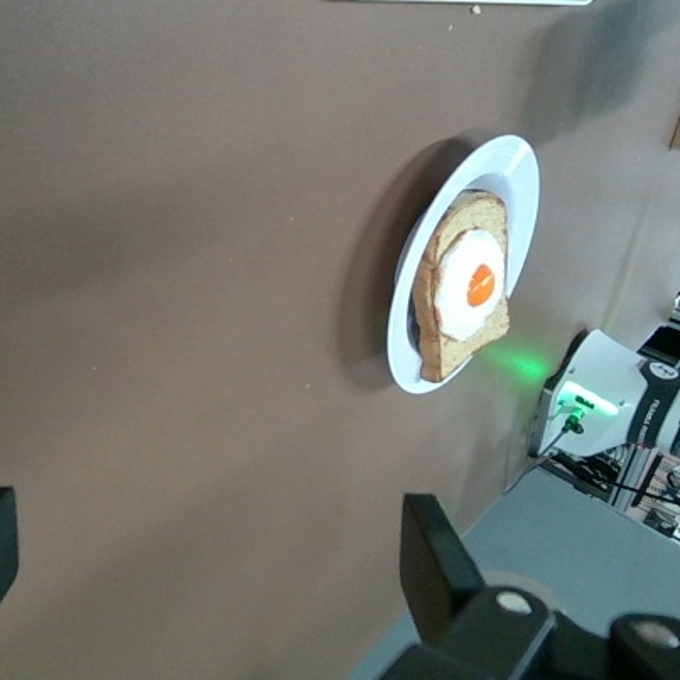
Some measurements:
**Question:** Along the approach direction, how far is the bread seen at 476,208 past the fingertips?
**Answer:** 36.1 centimeters from the fingertips.

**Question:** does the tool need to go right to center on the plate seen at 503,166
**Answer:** yes

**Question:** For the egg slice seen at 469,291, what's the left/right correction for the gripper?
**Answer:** Around 18.2 centimeters to the right.

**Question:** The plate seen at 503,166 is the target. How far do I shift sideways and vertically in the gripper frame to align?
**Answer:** To line the gripper up with the plate seen at 503,166 in its own frame, it should move 20.9 centimeters to the right and 12.3 centimeters up.

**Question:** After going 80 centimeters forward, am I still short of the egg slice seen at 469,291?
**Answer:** no

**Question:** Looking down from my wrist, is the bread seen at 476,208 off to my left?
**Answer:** no

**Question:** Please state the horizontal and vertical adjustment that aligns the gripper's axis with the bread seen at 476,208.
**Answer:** Move 18.7 centimeters to the right and 8.9 centimeters up.

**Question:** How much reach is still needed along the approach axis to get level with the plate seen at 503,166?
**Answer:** Looks like 36.5 centimeters.

